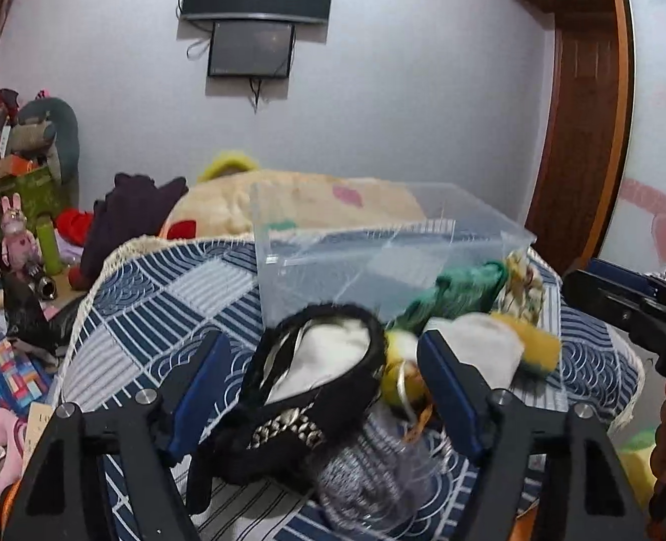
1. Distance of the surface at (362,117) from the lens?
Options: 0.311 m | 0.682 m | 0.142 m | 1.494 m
1.494 m
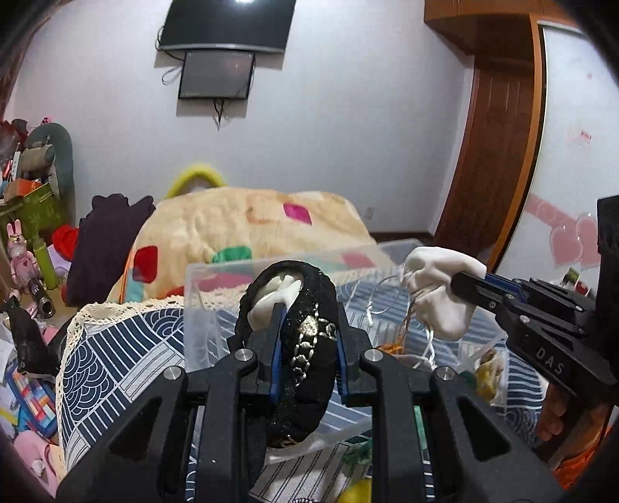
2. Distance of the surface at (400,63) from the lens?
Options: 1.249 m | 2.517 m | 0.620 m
1.249 m
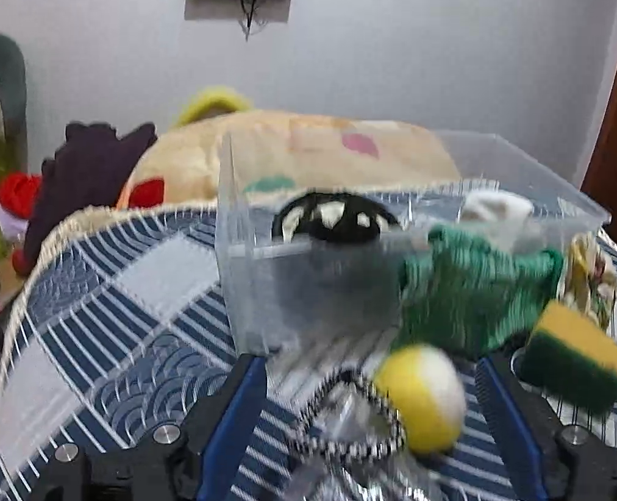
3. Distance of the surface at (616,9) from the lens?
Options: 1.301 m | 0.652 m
1.301 m
